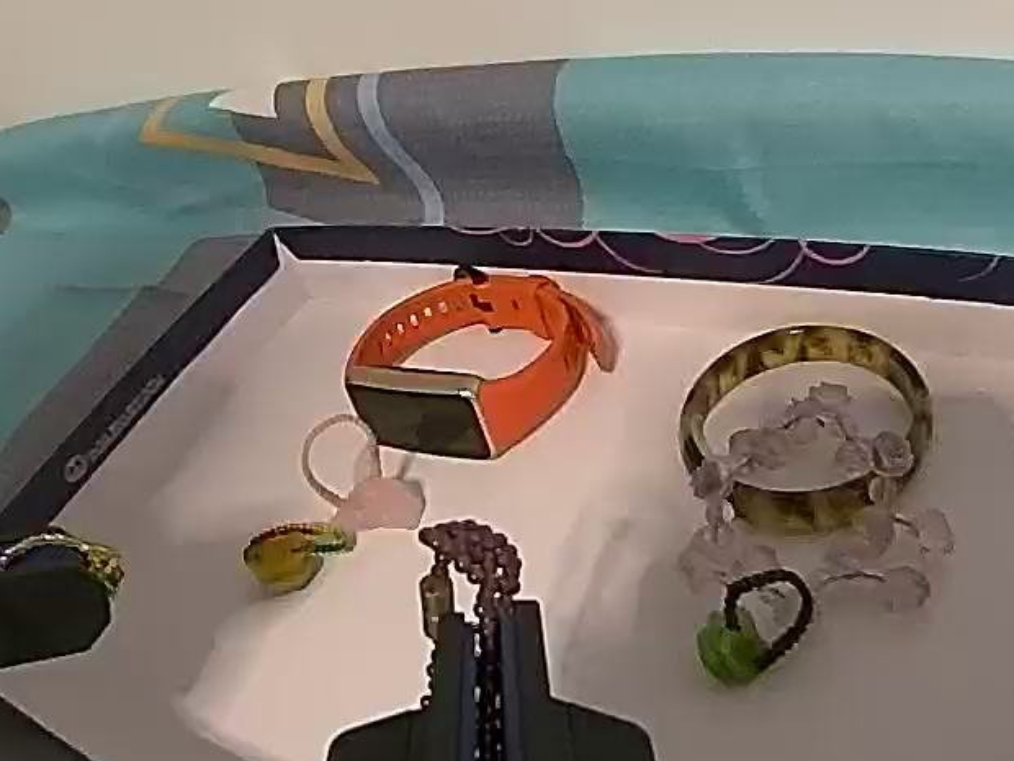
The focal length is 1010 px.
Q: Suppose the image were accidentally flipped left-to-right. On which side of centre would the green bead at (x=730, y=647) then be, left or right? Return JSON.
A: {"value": "left"}
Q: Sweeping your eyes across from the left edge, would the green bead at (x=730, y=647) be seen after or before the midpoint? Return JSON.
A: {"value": "after"}
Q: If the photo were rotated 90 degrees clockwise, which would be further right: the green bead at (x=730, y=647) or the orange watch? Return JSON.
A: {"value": "the orange watch"}
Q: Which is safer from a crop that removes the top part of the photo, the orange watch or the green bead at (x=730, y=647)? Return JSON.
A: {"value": "the green bead"}
